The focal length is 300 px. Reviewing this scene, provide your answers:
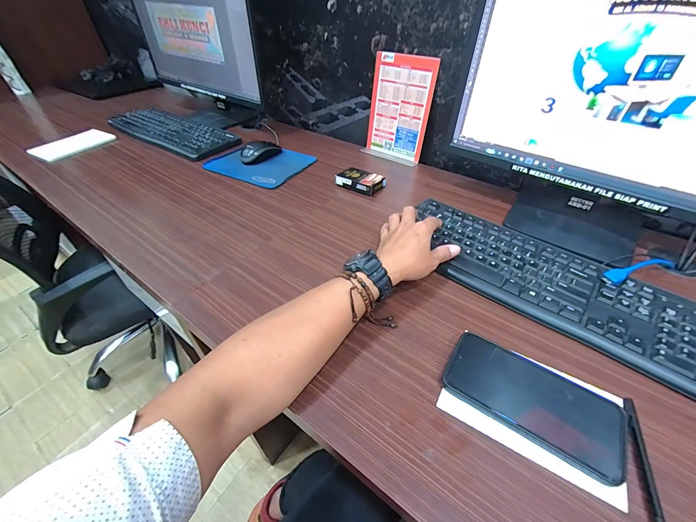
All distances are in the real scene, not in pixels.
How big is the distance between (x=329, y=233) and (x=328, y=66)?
518 mm

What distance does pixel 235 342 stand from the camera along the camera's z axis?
28.9 centimetres

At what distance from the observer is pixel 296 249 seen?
0.500 m

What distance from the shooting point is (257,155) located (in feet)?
2.358

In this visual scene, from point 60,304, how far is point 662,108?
3.853 feet

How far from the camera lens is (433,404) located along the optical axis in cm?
31.3

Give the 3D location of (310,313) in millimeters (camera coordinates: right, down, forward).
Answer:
(-39, 55, 313)

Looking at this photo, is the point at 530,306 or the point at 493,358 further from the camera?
the point at 530,306

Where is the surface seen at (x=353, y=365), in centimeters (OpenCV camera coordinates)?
(0.6, 12.0, 34.5)

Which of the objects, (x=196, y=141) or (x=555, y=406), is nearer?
(x=555, y=406)

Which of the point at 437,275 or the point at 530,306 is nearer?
the point at 530,306

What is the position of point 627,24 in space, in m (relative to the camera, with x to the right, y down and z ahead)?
(0.345, -0.293, 0.372)

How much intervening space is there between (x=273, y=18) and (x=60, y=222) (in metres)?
0.916

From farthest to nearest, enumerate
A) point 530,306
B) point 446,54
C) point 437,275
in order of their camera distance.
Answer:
point 446,54 → point 437,275 → point 530,306

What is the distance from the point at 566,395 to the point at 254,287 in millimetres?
392

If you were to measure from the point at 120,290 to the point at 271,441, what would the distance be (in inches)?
23.90

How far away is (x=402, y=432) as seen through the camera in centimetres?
29.4

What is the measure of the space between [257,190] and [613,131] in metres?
0.603

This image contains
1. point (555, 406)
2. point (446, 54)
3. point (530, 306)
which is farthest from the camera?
point (446, 54)

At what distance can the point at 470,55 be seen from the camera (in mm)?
491

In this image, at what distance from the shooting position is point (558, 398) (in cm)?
30.4

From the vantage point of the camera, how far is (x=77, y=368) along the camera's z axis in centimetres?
113.2

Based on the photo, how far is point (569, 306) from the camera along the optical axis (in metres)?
0.381
